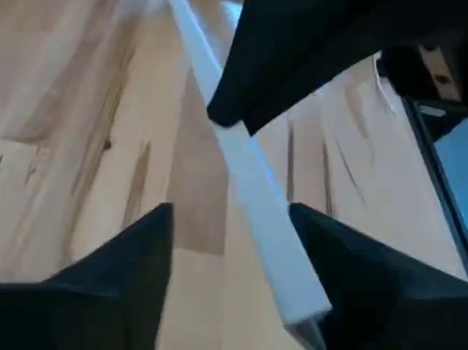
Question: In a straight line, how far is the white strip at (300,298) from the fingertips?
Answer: 4.3 cm

